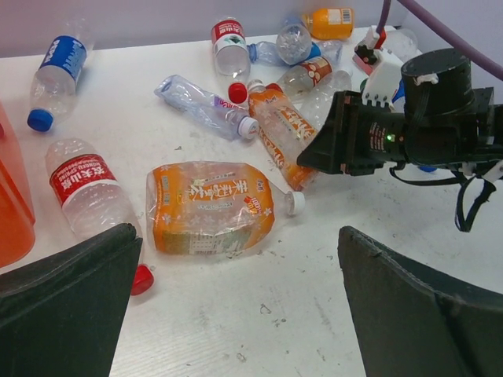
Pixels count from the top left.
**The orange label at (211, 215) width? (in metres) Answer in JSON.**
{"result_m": 0.136}

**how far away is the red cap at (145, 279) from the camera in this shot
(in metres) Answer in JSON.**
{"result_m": 0.361}

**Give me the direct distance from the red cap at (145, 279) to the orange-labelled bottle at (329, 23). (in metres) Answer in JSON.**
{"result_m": 0.666}

